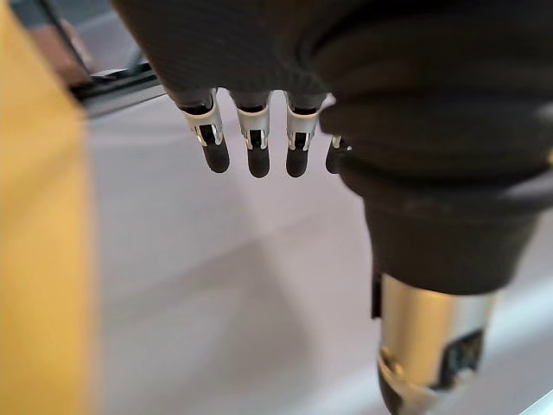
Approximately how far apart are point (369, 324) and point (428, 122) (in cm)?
55.3

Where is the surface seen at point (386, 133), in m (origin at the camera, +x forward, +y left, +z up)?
(0.085, -0.033, 0.027)

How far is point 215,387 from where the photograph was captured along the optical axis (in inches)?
19.29

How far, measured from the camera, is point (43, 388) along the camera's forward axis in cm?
17.8

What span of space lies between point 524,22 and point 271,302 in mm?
563

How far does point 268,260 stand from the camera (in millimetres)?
609

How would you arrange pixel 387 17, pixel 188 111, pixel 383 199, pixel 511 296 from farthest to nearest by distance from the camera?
pixel 511 296 → pixel 188 111 → pixel 383 199 → pixel 387 17

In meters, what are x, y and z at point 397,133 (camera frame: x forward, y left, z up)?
(0.082, -0.036, 0.026)

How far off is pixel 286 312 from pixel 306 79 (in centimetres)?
54.3

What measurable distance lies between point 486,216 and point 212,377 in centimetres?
55.2

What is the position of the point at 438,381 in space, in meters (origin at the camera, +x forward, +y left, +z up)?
(0.130, -0.076, -0.082)

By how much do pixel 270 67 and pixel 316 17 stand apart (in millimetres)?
24

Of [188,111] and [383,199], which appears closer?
[383,199]

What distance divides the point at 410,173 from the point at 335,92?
38 millimetres

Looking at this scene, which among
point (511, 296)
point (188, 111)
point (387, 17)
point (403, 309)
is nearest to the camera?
point (387, 17)

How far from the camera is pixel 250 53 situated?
6.1 centimetres

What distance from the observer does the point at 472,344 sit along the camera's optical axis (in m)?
0.123

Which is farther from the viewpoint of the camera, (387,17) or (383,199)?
(383,199)

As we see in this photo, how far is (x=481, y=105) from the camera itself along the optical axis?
7.0 cm

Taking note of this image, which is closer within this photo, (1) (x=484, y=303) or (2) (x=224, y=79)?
(2) (x=224, y=79)

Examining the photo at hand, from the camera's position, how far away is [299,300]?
570 mm

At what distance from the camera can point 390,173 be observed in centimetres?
9.6

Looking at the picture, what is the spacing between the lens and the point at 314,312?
559mm
